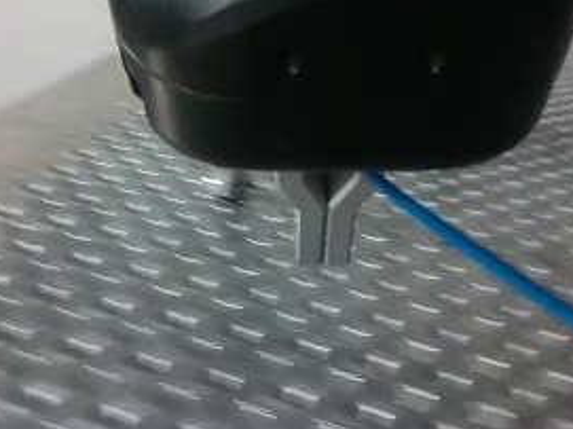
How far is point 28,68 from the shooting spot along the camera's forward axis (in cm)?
127.5

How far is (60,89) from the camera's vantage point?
1.166 feet

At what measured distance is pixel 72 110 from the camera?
0.33 m

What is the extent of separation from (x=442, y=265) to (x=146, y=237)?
0.350ft

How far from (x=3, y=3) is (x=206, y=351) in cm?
124.7

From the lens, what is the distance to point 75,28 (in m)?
1.22

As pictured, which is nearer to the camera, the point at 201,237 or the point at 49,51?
the point at 201,237

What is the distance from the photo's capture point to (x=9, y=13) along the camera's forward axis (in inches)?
48.37

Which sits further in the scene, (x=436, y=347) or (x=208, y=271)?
(x=208, y=271)

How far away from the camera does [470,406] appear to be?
0.17 metres

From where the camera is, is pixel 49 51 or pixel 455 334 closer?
pixel 455 334

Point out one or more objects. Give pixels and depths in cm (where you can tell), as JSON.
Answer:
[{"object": "table", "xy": [83, 349], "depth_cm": 17.1}, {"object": "cable", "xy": [506, 275]}]

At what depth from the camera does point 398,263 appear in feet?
0.76

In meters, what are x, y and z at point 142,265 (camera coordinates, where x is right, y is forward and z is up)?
(-0.047, 0.211, -0.017)

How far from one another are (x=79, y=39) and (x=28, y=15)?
0.10m

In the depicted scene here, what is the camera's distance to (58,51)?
1.25 meters

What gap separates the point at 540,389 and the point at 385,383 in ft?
0.14

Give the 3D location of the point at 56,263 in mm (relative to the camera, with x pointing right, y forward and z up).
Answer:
(-74, 206, -16)
